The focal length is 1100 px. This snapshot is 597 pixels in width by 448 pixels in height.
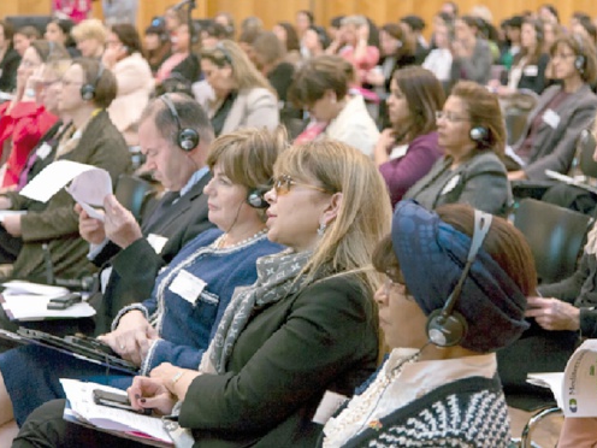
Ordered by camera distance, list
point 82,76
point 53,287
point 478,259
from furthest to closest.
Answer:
1. point 82,76
2. point 53,287
3. point 478,259

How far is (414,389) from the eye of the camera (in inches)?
67.5

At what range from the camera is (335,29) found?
47.7 feet

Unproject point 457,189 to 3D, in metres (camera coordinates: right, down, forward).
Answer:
(0.59, -0.13, 4.05)

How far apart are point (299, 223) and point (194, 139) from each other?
1197mm

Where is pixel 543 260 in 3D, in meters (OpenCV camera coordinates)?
(0.80, 0.12, 3.59)

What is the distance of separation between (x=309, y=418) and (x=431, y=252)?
2.13ft

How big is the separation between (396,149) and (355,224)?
2.69 meters

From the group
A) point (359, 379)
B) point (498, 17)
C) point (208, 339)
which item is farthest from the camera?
point (498, 17)

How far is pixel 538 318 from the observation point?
287cm

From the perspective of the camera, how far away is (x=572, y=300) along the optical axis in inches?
129

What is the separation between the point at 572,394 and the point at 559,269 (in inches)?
61.9

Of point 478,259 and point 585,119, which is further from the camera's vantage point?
point 585,119

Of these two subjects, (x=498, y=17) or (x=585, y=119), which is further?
(x=498, y=17)

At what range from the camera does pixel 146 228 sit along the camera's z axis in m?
3.67

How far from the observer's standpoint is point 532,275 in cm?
170

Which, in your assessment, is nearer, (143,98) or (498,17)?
(143,98)

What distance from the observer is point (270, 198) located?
96.2 inches

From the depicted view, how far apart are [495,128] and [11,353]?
83.5 inches

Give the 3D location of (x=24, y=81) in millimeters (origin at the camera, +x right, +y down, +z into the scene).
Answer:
(-1548, -807, 6230)

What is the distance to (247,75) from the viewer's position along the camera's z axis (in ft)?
20.4

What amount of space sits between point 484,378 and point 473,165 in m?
2.41

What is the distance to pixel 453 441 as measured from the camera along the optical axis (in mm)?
1663
